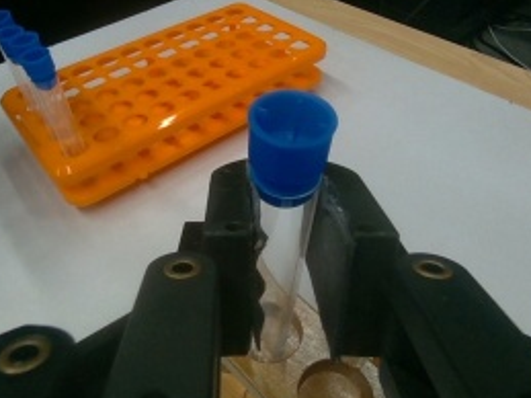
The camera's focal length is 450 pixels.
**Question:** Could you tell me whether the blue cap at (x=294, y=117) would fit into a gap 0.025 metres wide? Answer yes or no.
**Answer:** Yes.

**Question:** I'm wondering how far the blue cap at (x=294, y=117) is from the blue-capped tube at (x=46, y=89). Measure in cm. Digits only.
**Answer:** 21.8

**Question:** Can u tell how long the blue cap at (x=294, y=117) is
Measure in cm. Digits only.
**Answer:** 1.9

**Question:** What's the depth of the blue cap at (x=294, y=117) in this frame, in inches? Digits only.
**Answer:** 2.8

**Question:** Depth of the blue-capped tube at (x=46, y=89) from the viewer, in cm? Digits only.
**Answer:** 25.0

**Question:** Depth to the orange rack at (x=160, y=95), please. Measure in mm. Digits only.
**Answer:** 330

